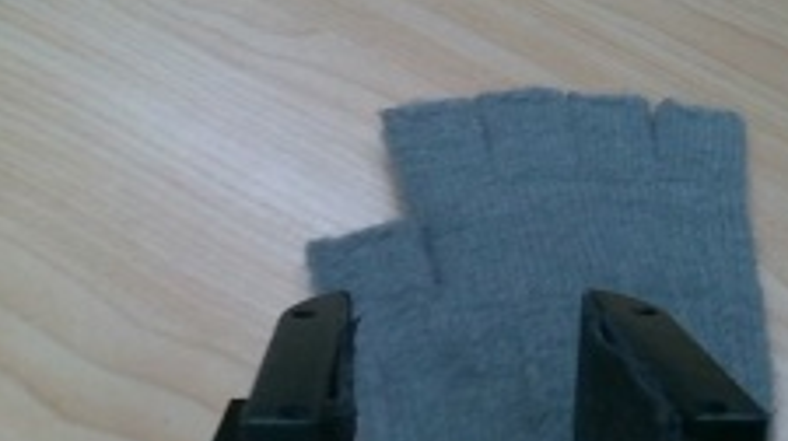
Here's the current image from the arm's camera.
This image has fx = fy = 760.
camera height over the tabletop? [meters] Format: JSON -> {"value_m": 0.173}
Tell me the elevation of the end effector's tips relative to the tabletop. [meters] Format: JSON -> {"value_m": 0.068}
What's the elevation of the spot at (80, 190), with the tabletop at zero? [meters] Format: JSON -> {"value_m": 0.000}
